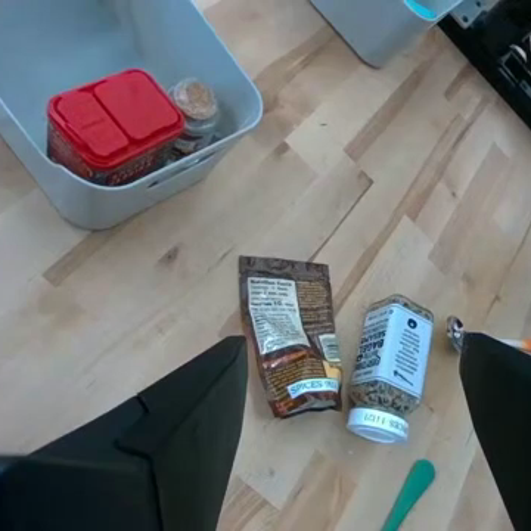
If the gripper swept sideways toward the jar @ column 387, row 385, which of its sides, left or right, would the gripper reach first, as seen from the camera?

left

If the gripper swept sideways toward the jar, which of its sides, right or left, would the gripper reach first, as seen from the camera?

left

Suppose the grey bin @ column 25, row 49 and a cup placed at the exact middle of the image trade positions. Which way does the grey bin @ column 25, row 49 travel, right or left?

right

